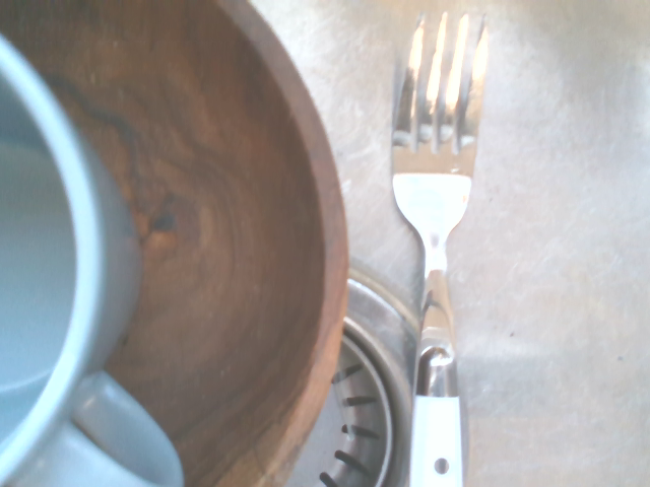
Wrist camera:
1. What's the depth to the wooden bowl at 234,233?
6.8 inches.
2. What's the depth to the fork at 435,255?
7.7 inches.
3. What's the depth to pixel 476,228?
7.7 inches.
